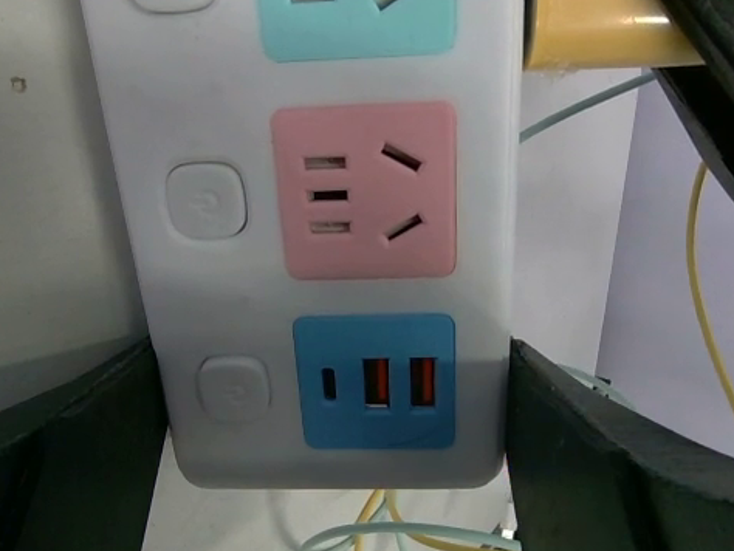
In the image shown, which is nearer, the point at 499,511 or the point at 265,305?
the point at 265,305

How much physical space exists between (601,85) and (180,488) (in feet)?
1.443

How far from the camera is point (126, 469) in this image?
117 millimetres

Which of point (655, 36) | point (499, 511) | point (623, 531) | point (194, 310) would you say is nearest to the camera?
point (623, 531)

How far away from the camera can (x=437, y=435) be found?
5.20 inches

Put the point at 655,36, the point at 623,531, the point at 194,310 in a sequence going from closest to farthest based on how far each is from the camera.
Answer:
1. the point at 623,531
2. the point at 655,36
3. the point at 194,310

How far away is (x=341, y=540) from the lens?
24.7 centimetres

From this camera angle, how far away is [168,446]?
0.160 meters

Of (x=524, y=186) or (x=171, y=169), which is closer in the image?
(x=171, y=169)

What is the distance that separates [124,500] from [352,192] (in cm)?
7.4

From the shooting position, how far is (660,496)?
0.068 metres

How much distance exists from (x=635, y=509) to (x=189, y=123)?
95mm

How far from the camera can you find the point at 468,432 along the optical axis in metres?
0.132

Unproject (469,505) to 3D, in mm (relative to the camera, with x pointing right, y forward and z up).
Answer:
(65, 384, -146)

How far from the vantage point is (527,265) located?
1.292 feet

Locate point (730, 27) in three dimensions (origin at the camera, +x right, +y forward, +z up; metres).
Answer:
(0.056, 0.093, 0.038)

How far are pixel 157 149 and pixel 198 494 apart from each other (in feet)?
0.348

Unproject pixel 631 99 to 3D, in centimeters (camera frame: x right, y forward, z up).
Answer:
(25.3, 58.1, 16.9)

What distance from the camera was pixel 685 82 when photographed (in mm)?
137

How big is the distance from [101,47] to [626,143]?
22.92 inches

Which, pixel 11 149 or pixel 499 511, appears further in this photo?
pixel 499 511

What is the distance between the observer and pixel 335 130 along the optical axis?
111 millimetres

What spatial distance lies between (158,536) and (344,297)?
0.309ft
